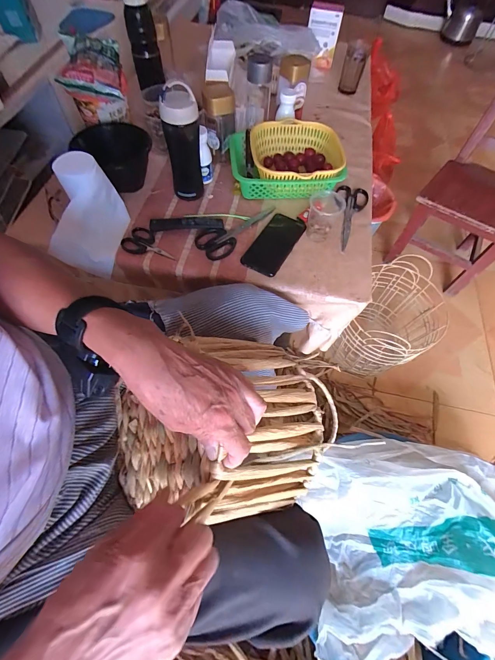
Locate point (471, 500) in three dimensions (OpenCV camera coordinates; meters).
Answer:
(0.442, 0.337, 0.596)

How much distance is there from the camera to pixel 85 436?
35.7 cm

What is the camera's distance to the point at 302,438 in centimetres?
38.9

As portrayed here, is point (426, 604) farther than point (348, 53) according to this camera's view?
No

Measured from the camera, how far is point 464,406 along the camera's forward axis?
921mm

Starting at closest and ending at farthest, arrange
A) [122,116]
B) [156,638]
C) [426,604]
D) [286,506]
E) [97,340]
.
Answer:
[156,638]
[97,340]
[286,506]
[426,604]
[122,116]

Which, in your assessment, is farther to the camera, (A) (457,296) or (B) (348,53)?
(A) (457,296)

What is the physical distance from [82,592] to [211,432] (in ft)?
0.446

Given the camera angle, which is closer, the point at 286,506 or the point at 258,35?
the point at 286,506

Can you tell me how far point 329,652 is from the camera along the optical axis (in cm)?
52.4

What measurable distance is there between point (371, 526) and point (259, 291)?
544 mm

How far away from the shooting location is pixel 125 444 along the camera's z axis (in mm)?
427

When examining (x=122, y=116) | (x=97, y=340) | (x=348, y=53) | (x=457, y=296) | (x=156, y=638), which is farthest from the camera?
(x=457, y=296)

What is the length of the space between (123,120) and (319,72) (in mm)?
677

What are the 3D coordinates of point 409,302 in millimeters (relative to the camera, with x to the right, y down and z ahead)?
(486, -81, 901)

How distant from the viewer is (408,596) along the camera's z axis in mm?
601

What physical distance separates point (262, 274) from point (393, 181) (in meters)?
1.387

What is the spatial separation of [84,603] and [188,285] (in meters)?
0.488

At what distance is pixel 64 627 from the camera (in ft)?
0.649

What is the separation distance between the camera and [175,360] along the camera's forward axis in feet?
0.909

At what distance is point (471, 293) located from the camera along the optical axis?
3.584 feet

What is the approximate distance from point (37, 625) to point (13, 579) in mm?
150

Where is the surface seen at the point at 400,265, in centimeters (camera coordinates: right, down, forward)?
(42.4, -17.8, 83.5)
